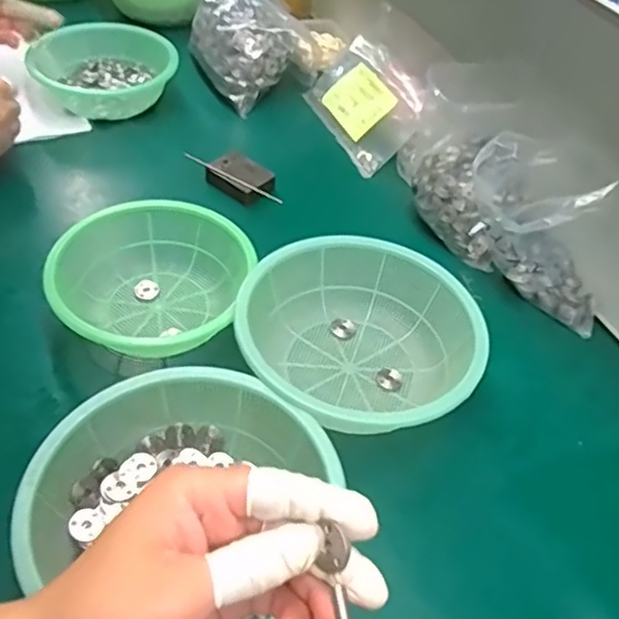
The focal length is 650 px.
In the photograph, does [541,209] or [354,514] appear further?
[541,209]

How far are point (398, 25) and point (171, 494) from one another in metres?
0.666

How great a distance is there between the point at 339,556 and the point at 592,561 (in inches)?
10.69

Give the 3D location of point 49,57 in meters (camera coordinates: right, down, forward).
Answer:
(-0.308, -0.299, 0.774)

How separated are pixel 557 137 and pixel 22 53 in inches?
23.42

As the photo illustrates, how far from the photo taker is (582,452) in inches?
19.94

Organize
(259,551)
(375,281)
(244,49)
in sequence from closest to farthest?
(259,551) < (375,281) < (244,49)

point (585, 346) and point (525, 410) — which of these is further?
point (585, 346)

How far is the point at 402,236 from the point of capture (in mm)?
684

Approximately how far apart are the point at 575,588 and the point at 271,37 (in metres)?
0.651

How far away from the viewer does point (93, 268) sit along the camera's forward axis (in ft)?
1.876

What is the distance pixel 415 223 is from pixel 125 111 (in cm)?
36.0

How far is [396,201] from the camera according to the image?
70.6 centimetres

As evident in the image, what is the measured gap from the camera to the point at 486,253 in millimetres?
634

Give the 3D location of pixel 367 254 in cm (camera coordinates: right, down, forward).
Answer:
(5.0, -4.7, 56.4)

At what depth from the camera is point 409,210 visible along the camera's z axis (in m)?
0.695

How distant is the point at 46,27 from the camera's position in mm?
767

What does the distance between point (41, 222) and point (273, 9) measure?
0.384 metres

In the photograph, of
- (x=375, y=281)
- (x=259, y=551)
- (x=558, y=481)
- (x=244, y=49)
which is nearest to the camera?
(x=259, y=551)

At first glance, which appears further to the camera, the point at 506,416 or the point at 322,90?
the point at 322,90

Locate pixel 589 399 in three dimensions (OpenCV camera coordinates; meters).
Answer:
(0.235, 0.075, 0.547)

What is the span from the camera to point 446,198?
62.6cm

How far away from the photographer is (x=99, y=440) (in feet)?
1.432
